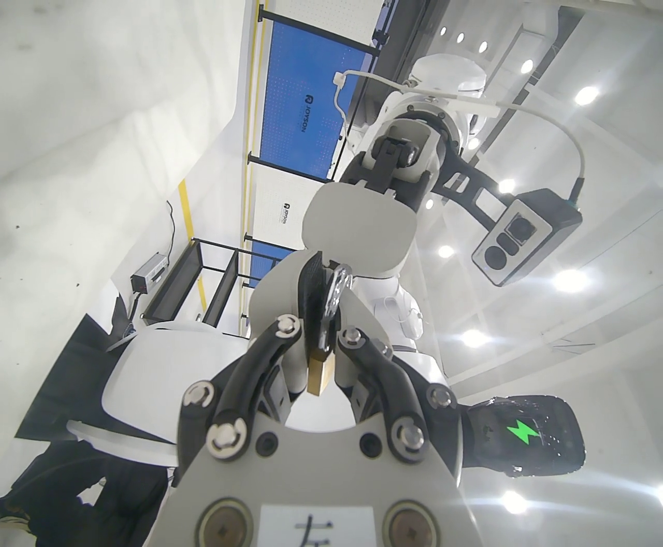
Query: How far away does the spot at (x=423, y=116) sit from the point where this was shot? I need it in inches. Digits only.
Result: 8.3
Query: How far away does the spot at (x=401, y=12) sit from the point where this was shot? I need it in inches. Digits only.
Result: 275.8
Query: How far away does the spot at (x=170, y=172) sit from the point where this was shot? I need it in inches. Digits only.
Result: 13.2
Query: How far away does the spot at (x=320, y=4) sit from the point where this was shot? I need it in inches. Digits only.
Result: 78.3
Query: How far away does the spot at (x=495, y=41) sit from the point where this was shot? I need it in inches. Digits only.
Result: 252.7
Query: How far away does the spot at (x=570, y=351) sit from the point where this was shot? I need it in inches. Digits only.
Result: 191.5
